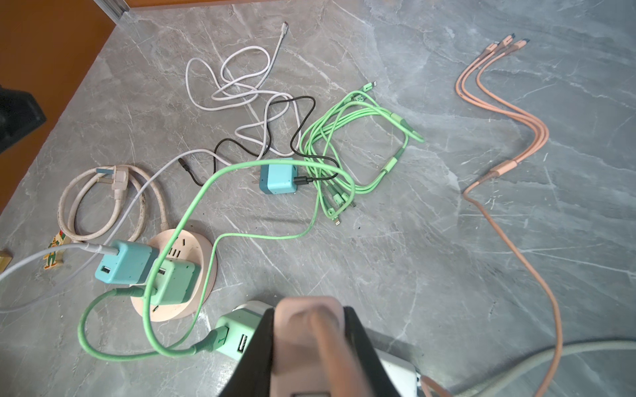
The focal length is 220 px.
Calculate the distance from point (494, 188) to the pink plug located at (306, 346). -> The estimated distance from the pink plug located at (306, 346) to point (494, 188) is 291 mm.
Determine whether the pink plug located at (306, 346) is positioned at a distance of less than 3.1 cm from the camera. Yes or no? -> no
